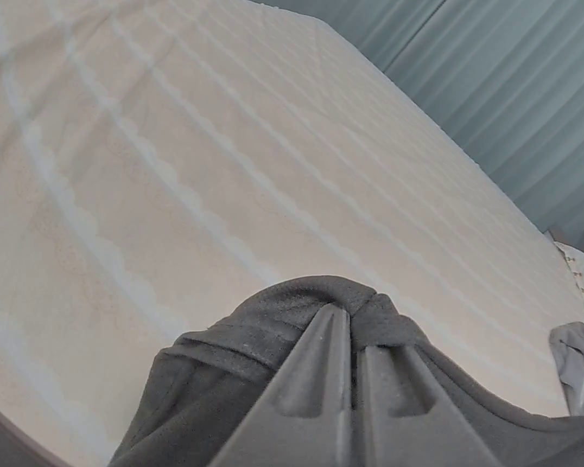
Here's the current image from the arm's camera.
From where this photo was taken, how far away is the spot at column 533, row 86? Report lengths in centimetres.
86.3 centimetres
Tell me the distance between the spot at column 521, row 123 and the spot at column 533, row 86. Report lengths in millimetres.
193 millimetres
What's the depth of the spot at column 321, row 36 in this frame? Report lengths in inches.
31.1 inches
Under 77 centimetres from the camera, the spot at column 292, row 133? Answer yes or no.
Yes
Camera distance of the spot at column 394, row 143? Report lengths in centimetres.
53.3 centimetres
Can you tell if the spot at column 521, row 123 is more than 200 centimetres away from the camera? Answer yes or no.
No
